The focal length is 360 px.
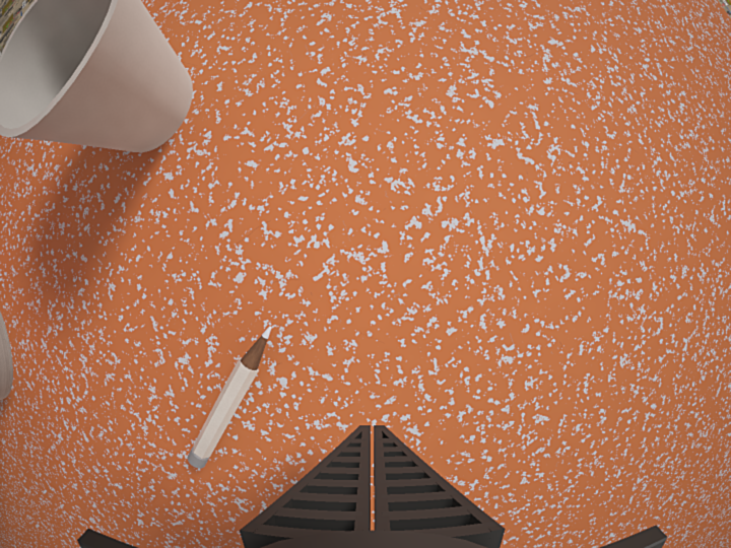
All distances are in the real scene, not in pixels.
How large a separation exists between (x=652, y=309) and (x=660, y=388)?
50 mm

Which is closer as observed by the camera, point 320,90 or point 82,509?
point 320,90

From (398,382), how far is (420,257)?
0.181ft

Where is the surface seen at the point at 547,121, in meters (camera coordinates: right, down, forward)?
(0.085, -0.072, 0.142)

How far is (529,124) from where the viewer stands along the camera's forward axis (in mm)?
142

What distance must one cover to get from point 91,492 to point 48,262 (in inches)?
6.27

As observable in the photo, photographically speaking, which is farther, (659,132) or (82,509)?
(82,509)

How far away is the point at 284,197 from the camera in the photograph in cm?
14.8

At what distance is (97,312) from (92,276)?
0.02m

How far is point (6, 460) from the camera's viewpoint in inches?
6.60

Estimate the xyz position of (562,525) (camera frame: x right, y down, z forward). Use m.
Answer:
(0.118, 0.151, 0.154)

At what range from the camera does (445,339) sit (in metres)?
0.15

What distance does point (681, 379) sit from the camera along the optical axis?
0.481 ft

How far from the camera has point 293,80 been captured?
144 millimetres

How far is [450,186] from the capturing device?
0.14 metres

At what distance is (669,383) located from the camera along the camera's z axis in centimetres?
14.7

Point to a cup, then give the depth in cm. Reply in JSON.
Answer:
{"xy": [105, 89], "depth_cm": 8.5}

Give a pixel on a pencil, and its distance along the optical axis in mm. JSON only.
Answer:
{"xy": [227, 403], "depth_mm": 144}
